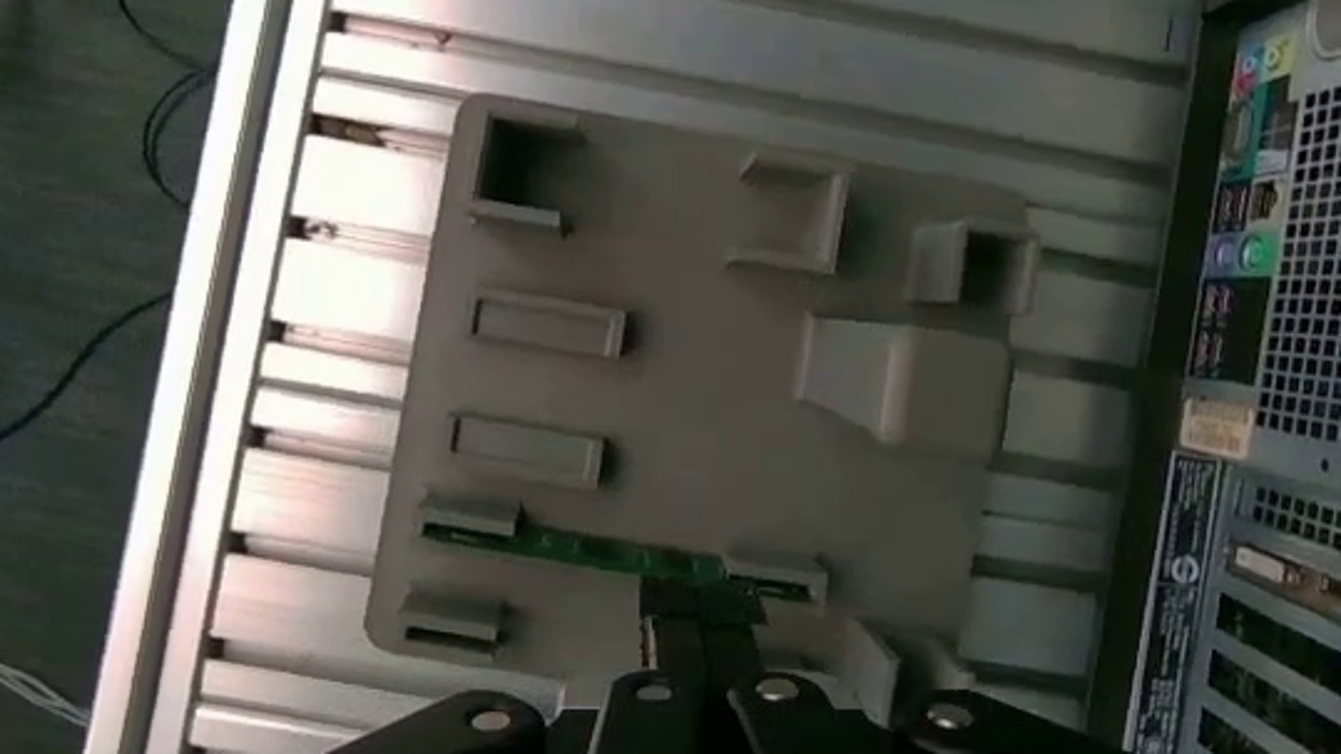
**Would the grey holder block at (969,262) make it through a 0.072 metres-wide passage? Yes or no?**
Yes

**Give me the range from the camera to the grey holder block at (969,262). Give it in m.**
0.358

